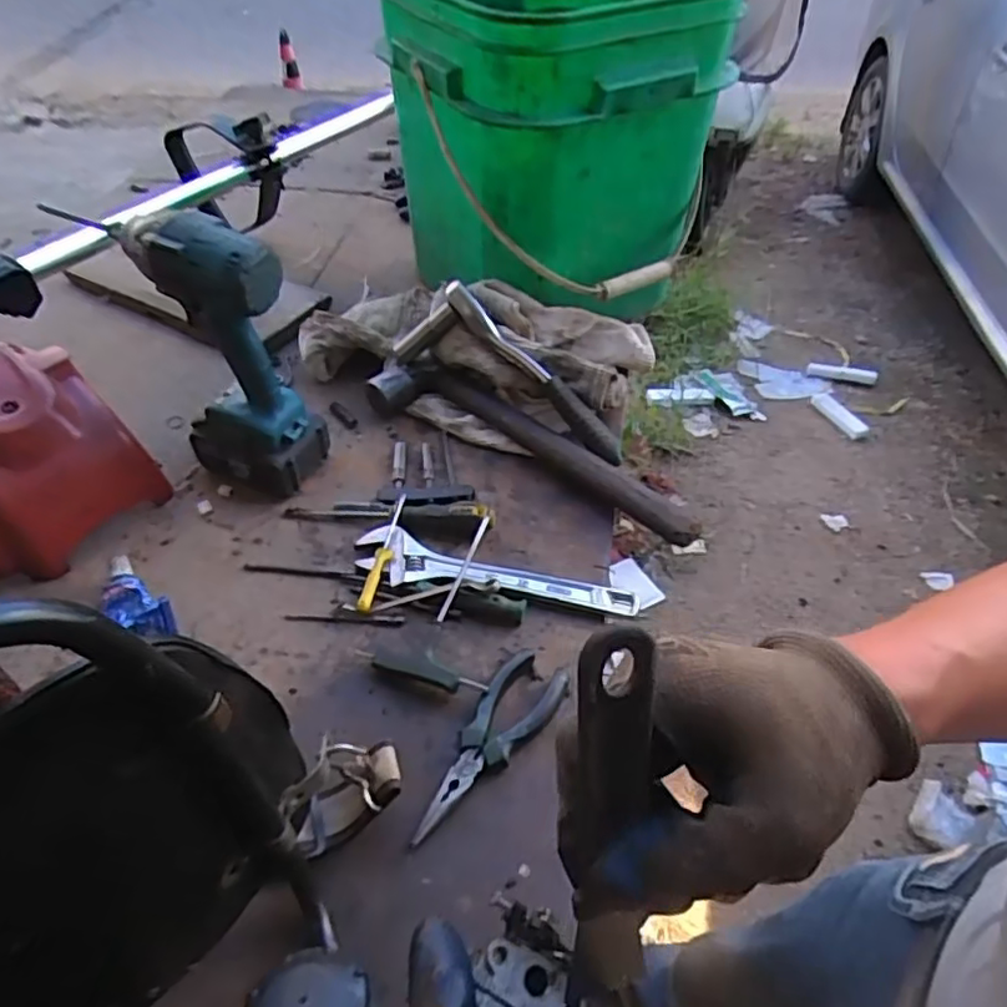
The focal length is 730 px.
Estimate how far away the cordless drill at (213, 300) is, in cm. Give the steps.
Edge pixels: (116, 221), (290, 496)
Real span parallel to the image plane ~ 28.6 cm
Apparent span = sqrt((290 - 116)**2 + (496 - 221)**2) = 325 px
Depth = focal length * real span / apparent span = 730 * 28.6 / 325 = 64.2 cm
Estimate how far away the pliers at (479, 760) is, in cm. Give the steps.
Edge pixels: (534, 654), (411, 848)
Real span parallel to the image plane ~ 16.4 cm
Apparent span = sqrt((534 - 411)**2 + (848 - 654)**2) = 230 px
Depth = focal length * real span / apparent span = 730 * 16.4 / 230 = 52.1 cm
